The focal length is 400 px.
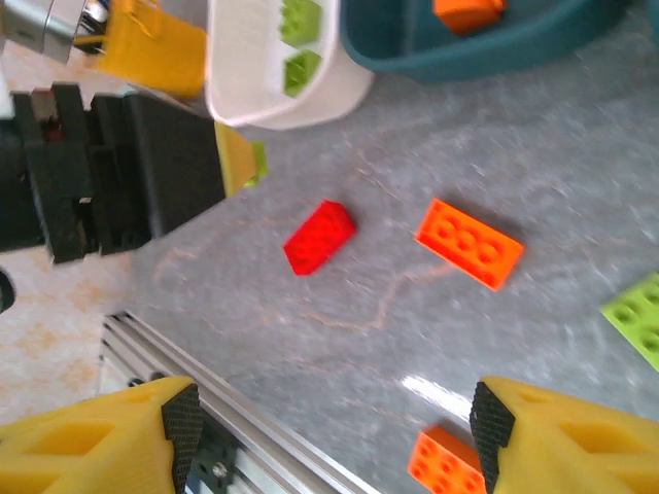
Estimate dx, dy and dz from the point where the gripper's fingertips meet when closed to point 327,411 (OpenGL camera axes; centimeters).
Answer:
(-0.5, -10.8, -24.9)

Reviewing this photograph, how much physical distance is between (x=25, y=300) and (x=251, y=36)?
0.53 metres

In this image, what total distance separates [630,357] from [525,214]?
92 millimetres

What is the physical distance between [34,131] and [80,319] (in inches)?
25.54

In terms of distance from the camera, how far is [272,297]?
15.68 inches

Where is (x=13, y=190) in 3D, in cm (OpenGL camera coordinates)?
(-11.7, 1.9, -14.6)

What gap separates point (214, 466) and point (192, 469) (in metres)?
0.05

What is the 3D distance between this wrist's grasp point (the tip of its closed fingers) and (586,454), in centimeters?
5.1

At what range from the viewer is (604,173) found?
215mm

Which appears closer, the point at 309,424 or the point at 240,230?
the point at 309,424

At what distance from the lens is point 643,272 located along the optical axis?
0.20 m

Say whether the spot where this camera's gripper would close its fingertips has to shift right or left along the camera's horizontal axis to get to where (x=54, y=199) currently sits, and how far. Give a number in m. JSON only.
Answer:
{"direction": "left", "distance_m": 0.096}

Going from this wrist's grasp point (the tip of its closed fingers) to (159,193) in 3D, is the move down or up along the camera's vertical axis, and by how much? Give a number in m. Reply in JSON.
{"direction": "up", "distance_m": 0.056}

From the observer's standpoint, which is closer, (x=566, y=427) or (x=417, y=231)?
(x=566, y=427)

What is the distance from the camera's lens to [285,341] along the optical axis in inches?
15.02

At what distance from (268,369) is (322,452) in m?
0.09

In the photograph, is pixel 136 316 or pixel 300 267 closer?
pixel 300 267

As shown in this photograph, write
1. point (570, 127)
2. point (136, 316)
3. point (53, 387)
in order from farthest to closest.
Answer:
point (53, 387)
point (136, 316)
point (570, 127)

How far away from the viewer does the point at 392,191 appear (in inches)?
12.07

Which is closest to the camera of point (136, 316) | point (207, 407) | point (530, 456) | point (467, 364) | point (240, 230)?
point (530, 456)

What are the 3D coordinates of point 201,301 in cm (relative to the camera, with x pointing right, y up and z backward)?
(-16.1, -7.0, -48.8)

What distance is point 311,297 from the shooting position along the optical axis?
36.1 cm

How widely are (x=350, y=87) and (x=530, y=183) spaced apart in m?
0.15

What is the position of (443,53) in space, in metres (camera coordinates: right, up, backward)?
(0.058, 0.100, -0.211)

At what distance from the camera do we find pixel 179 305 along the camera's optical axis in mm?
523

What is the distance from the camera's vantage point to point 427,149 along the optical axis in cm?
28.8

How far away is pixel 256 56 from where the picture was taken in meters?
0.40
